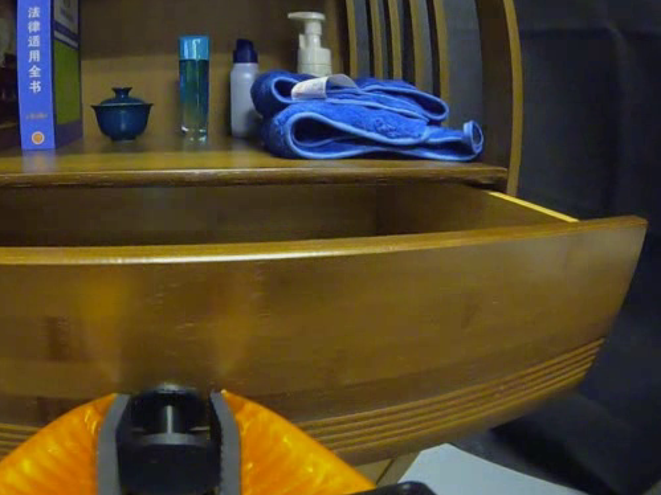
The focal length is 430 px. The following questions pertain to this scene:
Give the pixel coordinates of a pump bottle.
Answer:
[310, 44]

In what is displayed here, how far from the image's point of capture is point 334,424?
0.564 feet

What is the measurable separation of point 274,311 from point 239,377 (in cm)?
3.2

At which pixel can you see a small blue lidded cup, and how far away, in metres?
[121,114], 0.403 metres

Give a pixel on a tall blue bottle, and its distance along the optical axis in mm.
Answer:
(194,85), 445 mm

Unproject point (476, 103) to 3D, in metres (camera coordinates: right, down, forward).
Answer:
(0.343, -0.337, 0.873)

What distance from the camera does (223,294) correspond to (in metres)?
0.135

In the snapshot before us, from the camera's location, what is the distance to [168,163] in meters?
0.262

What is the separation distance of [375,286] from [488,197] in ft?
0.667

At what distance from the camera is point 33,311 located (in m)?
0.114

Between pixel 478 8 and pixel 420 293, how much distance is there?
0.293 meters

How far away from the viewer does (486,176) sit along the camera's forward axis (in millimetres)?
320

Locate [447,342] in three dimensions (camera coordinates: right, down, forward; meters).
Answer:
(0.053, 0.046, 0.180)

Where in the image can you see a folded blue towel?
[363, 119]

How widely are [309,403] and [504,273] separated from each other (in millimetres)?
100

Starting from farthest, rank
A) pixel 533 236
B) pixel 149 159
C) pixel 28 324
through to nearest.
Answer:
pixel 149 159 → pixel 533 236 → pixel 28 324

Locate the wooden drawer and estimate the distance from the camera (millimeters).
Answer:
[164,318], 131 millimeters

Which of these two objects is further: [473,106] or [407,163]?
[473,106]

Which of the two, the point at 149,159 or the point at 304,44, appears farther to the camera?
the point at 304,44

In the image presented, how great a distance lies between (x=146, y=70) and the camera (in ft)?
1.608

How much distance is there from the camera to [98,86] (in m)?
0.474

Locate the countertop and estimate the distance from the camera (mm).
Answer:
[164, 166], 254 mm

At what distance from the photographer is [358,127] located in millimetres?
315
